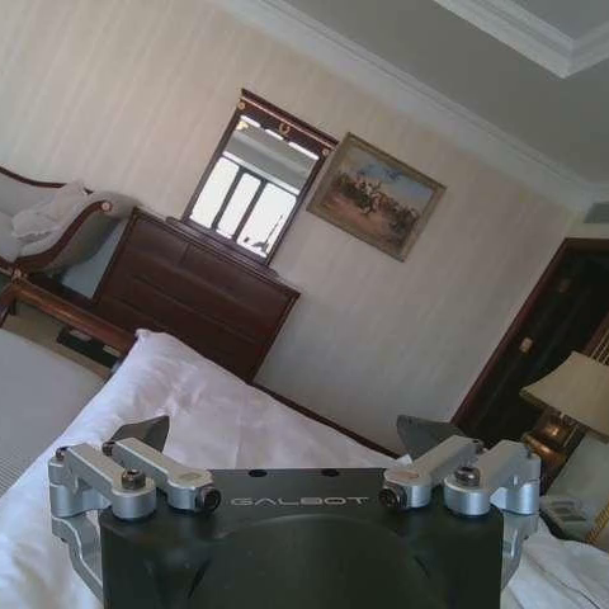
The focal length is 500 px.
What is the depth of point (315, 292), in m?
3.608
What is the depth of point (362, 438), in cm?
375.2
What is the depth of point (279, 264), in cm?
357.0
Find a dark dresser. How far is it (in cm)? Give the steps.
Pixel: (190, 287)
Edge pixels: (111, 256), (276, 336)
Size in the image = √((276 - 111)² + (336 - 256)²) = 183 px
Real size ≈ 113.2 cm
Distance = focal length × real size / size in the image = 500 × 113.2 / 183 = 309.3 cm
